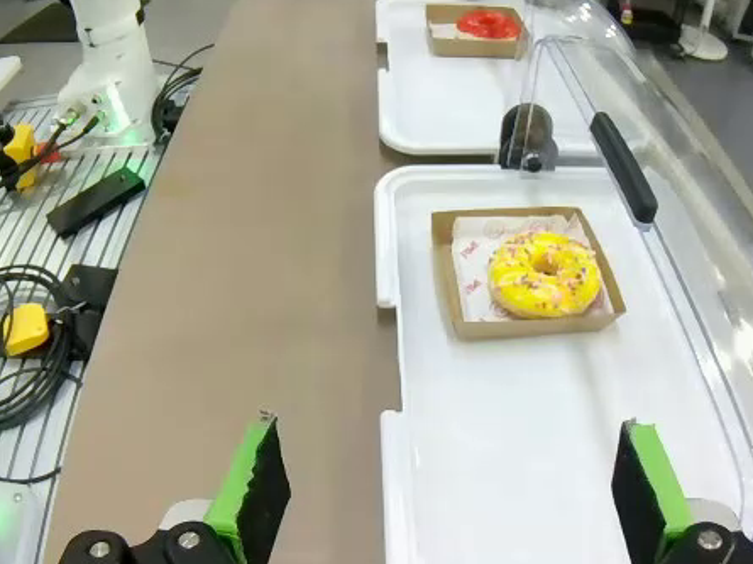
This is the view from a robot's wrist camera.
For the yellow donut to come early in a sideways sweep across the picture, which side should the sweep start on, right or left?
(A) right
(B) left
A
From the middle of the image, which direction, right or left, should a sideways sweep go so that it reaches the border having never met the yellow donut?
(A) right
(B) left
B
